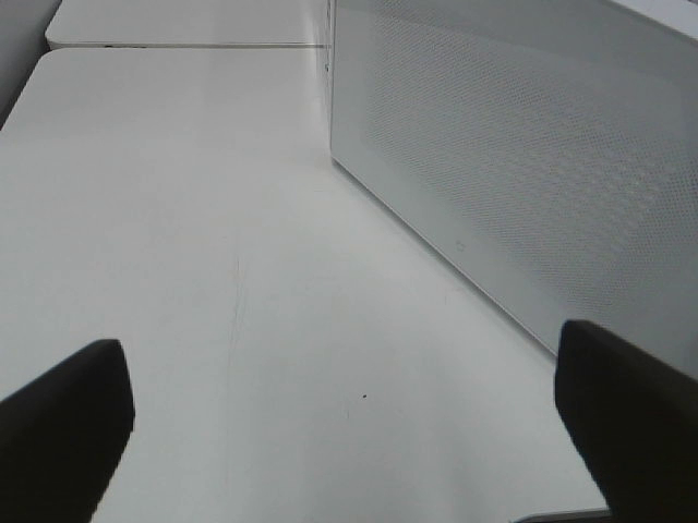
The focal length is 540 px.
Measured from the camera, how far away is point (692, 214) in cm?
26.4

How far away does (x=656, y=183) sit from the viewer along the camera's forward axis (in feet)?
0.889

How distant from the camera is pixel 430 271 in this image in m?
0.454

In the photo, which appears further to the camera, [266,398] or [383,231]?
[383,231]

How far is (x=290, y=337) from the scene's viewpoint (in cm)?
40.7

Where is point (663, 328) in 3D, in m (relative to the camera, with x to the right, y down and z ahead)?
(0.178, 0.051, 0.305)

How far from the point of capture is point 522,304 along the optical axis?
1.310ft

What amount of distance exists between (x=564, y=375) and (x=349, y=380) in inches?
11.01

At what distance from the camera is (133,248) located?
1.502 feet

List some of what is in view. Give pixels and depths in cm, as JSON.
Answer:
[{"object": "microwave door", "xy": [524, 163], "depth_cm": 33.5}]

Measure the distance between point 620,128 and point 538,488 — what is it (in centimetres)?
22.5

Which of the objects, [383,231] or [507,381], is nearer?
[507,381]

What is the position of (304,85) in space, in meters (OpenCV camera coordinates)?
(-0.049, -0.178, 0.629)

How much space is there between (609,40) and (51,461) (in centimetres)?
27.5

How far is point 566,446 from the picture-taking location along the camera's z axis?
1.185 ft

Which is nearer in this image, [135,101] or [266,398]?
[266,398]

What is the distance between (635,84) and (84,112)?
0.531 metres

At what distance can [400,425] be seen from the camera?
1.196 ft
